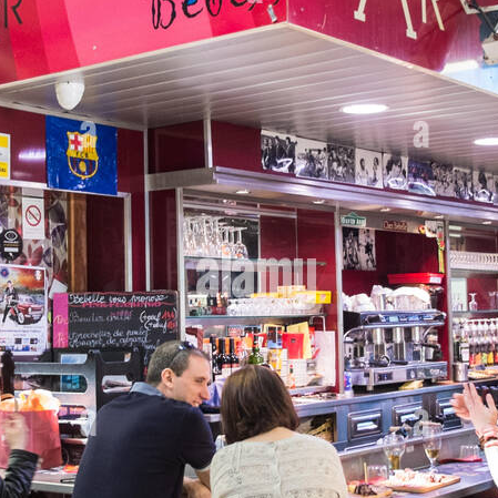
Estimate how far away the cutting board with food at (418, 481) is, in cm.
402.7
